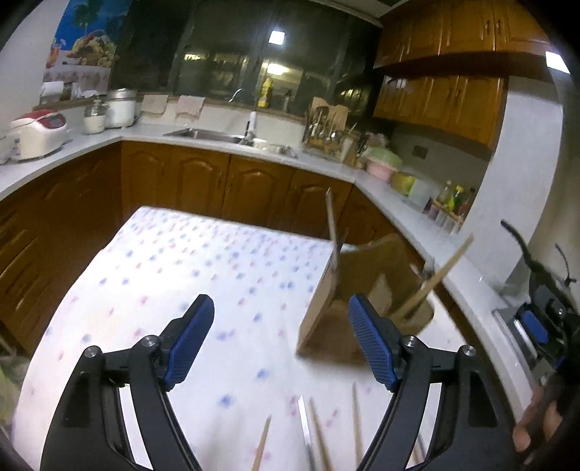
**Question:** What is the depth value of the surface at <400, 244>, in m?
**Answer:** 0.246 metres

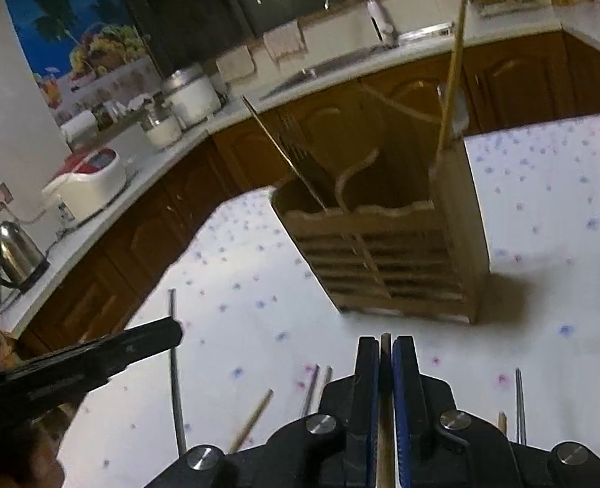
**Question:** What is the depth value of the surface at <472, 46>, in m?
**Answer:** 0.989 metres

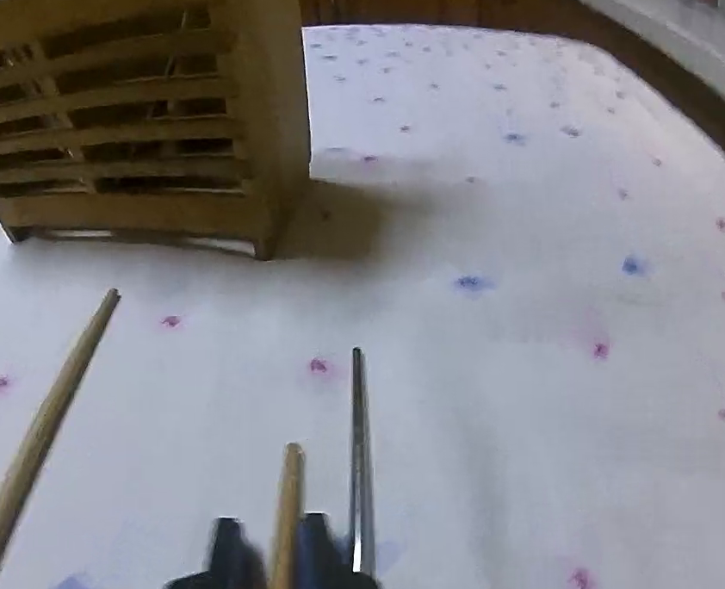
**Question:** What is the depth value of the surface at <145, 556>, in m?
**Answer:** 0.110 metres

